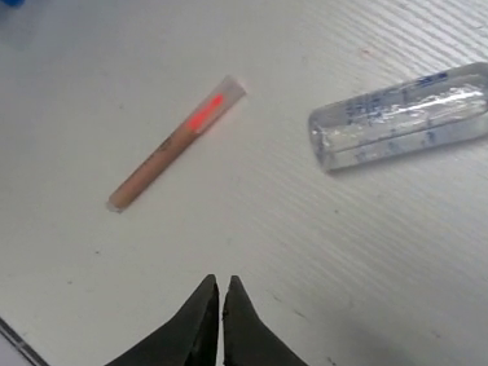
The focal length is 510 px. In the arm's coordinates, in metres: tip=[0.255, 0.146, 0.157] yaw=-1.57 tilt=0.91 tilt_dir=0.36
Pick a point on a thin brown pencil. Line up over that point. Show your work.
Thin brown pencil: at (227, 92)
Going straight down, the gripper lands at: (340, 247)
Error right in the image ~ -0.069 m
Error up in the image ~ 0.089 m
Image right, in the arm's axes = (cos(yaw), sin(yaw)) = (cos(-1.57), sin(-1.57)) = (0.001, -1.000)
Image up, in the arm's axes = (-sin(yaw), cos(yaw)) = (1.000, 0.001)
Move = error right * image right + error up * image up = -0.069 * (0.001, -1.000) + 0.089 * (1.000, 0.001) = (0.089, 0.069) m
Target = tip + move = (0.255, 0.146) + (0.089, 0.069) = (0.344, 0.215) m
Distance to move = sqrt(0.089**2 + 0.069**2) = 0.113 m
Lined up before the move (within 0.02 m)? 0.113 >= 0.02, so no
